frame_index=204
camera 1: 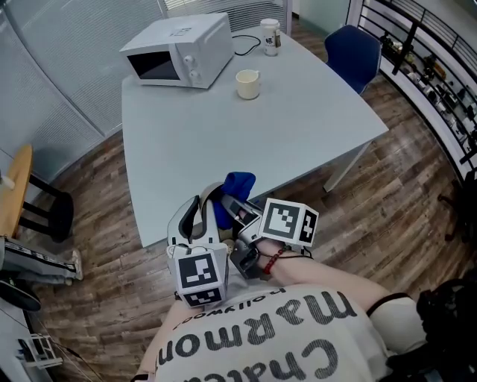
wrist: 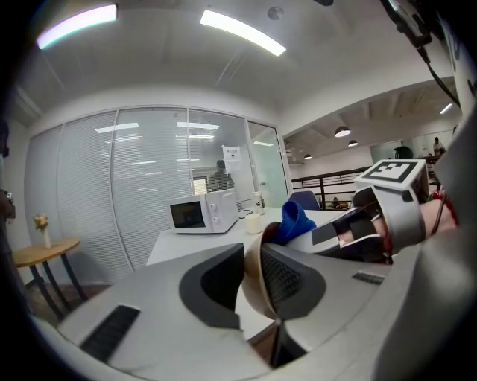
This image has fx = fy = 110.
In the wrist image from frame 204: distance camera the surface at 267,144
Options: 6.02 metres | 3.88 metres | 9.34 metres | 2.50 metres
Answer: 2.50 metres
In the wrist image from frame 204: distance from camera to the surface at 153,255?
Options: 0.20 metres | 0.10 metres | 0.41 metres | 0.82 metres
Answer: 0.41 metres
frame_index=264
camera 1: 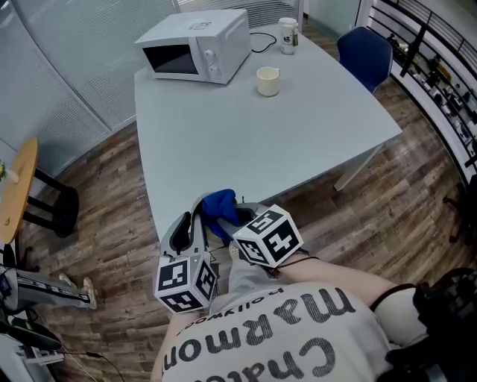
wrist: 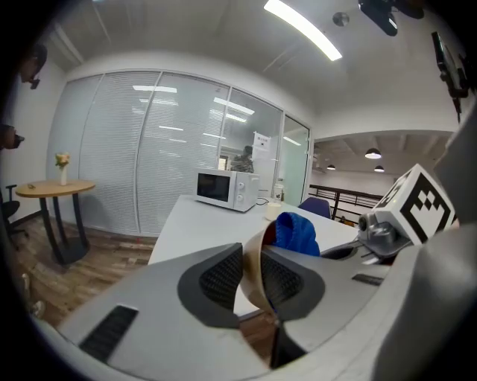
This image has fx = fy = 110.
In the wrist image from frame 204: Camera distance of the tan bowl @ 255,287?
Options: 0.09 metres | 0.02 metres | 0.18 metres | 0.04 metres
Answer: 0.09 metres
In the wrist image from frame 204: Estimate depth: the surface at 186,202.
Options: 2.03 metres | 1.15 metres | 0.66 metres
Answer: 0.66 metres
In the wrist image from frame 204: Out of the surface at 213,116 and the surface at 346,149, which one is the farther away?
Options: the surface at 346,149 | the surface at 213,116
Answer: the surface at 346,149
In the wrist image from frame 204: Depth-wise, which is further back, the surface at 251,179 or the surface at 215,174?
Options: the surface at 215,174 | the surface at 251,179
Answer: the surface at 251,179
